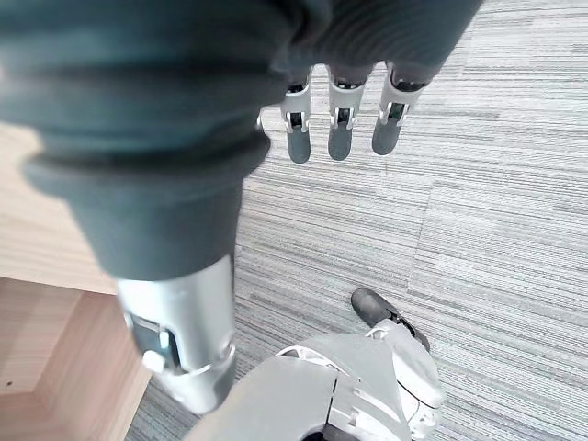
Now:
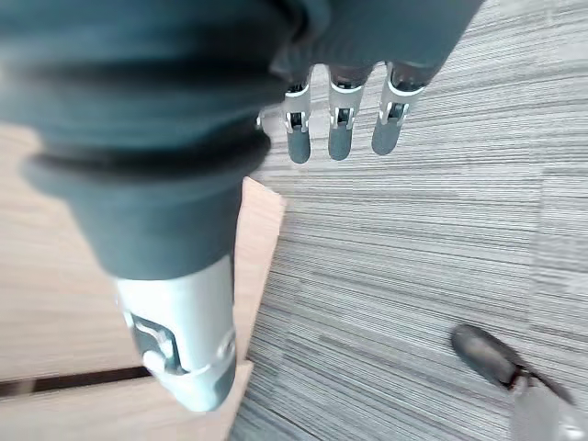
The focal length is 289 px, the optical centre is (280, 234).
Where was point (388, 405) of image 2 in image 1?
hidden
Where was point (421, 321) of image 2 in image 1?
[333, 284]
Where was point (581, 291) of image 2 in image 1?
[443, 268]
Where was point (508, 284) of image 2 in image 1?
[397, 260]
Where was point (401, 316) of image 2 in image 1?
[318, 280]
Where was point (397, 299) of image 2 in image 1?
[318, 266]
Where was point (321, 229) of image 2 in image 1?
[268, 207]
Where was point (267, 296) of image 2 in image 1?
hidden
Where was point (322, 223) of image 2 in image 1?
[270, 202]
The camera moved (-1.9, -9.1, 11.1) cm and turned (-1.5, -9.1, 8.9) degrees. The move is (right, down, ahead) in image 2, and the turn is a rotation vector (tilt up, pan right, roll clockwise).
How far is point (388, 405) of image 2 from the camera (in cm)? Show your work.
In image 1: hidden, so can't triangulate
Depth by eye ≈ 55.2 cm
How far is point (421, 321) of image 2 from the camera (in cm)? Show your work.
In image 1: (333, 284)
Lens distortion: small
Without the rotation = (333, 284) rotated by (1.5, 9.1, -8.9) degrees = (389, 266)
Parallax in y = 266 - 321 = -55 px
Pixels from centre = 266 - 234 = 32 px
Depth = (focal length × move down - pixels from centre × move ahead) / parallax = (289 × (-9.1) - 32 × 11.1) / (-55) = (-2629.9 - 355.2) / (-55) = -2985.1 / (-55) = 54.3 cm
